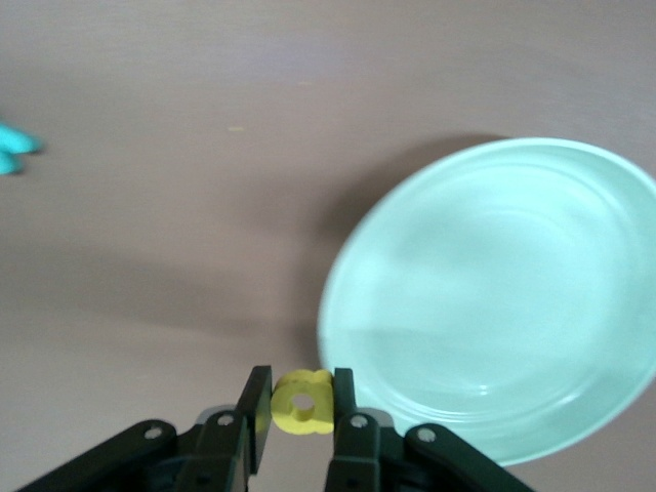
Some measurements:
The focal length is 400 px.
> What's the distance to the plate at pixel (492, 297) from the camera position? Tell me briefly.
The camera is separated from the plate at pixel (492, 297) by 228 mm.
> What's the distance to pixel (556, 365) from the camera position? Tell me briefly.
The camera is separated from pixel (556, 365) by 245 mm.
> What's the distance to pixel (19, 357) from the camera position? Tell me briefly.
The camera is separated from pixel (19, 357) by 229 mm.
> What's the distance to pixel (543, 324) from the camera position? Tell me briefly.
The camera is separated from pixel (543, 324) by 236 mm.
